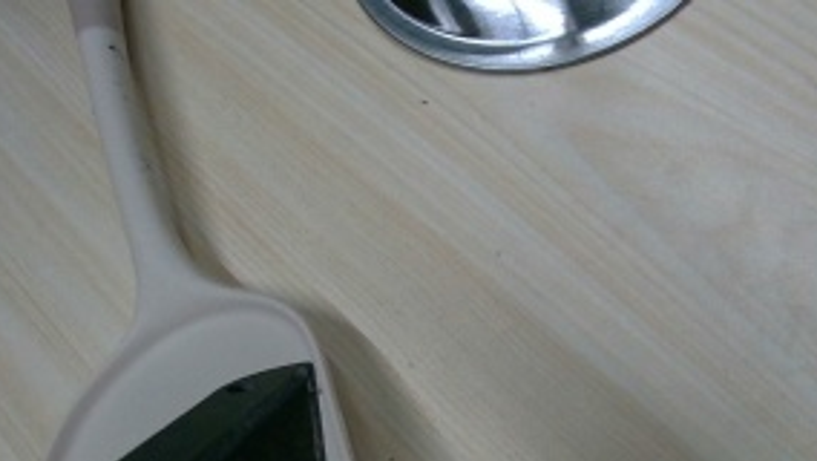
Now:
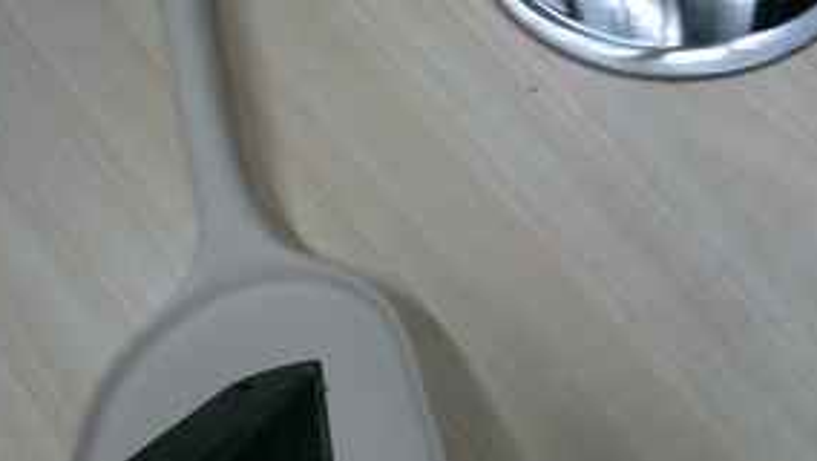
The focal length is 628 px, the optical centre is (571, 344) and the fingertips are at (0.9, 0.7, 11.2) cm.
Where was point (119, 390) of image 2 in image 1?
[82, 426]
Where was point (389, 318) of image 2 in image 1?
[304, 333]
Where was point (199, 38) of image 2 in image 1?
[125, 113]
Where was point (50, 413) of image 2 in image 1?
[26, 456]
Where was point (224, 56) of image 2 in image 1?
[154, 126]
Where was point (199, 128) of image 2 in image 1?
[129, 190]
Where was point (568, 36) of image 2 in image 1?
[449, 48]
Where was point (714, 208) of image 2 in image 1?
[603, 180]
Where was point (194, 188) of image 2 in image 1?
[129, 245]
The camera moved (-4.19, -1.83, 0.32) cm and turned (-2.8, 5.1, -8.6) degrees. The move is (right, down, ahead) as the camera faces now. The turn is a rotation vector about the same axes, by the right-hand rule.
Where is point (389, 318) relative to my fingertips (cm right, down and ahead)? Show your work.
In image 1: (304, 333)
Lens distortion: small
Corrected for the turn = (304, 333) rotated by (2.8, -5.1, 8.6) degrees = (242, 255)
Disparity in x = 242 - 389 = -147 px
Pixels from centre = 242 - 571 = -329 px
Depth = (focal length * move right - pixels from centre * move ahead) / disparity = (628 * (-4.19) - (-329) * 0.32) / (-147) = (-2631.32 - (-105.28)) / (-147) = -2526.04 / (-147) = 17.2 cm
Right of the camera = (x - centre x) * depth / focal length = (389 - 571) * 17.2 / 628 = -5.0 cm
Down from the camera = (y - centre y) * depth / focal length = (318 - 344) * 17.2 / 628 = -0.7 cm
Offset = (right, down, depth) - fingertips = (-5.0, -0.7, 17.2) - (0.9, 0.7, 11.2) = (-5.9, -1.4, 6.0) cm
Would the fingertips close on that exact spot? no
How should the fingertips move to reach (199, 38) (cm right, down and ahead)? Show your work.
In image 1: (125, 113)
Lens distortion: small
Corrected for the turn = (125, 113) rotated by (2.8, -5.1, 8.6) degrees = (70, -15)
Disparity in x = 70 - 199 = -129 px
Pixels from centre = 70 - 571 = -501 px
Depth = (focal length * move right - pixels from centre * move ahead) / disparity = (628 * (-4.19) - (-501) * 0.32) / (-129) = (-2631.32 - (-160.32)) / (-129) = -2471 / (-129) = 19.2 cm
Right of the camera = (x - centre x) * depth / focal length = (199 - 571) * 19.2 / 628 = -11.4 cm
Down from the camera = (y - centre y) * depth / focal length = (38 - 344) * 19.2 / 628 = -9.4 cm
Offset = (right, down, depth) - fingertips = (-11.4, -9.4, 19.2) - (0.9, 0.7, 11.2) = (-12.3, -10.1, 8.0) cm
Would the fingertips close on that exact spot? no
